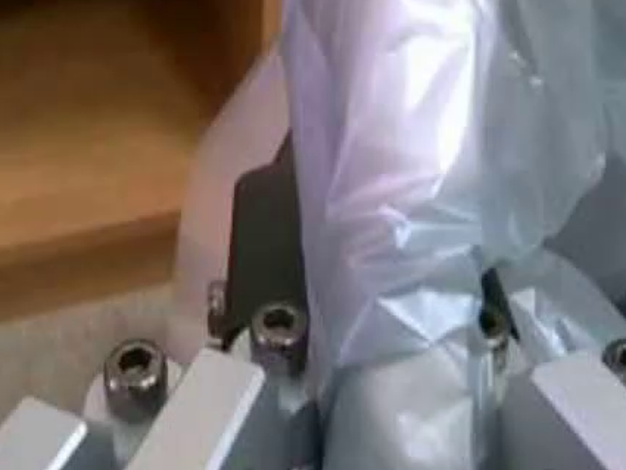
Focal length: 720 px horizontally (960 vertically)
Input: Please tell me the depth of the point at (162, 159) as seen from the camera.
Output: roughly 48.6 cm
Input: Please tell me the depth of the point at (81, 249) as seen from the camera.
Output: roughly 47.6 cm
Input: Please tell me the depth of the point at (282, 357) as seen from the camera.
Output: roughly 10.4 cm
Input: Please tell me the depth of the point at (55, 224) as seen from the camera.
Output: roughly 45.4 cm
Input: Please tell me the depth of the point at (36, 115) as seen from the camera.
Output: roughly 50.3 cm
